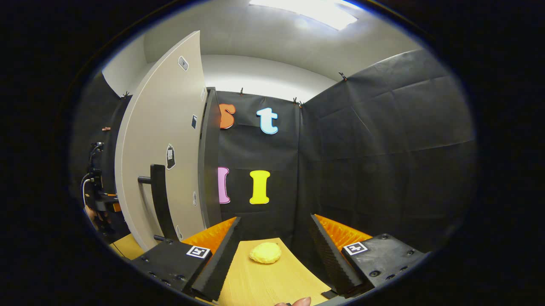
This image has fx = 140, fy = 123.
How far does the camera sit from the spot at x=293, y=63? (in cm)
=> About 148.4 centimetres from the camera.
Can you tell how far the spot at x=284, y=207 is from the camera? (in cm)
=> It's roughly 102.4 centimetres from the lens.
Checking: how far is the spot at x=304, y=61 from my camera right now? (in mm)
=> Close to 1422 millimetres.
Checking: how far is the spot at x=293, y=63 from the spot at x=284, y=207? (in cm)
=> Around 200.5 centimetres, point to point.
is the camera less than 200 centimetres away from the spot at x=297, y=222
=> Yes
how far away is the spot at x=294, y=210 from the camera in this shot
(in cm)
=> The depth is 104.8 centimetres.
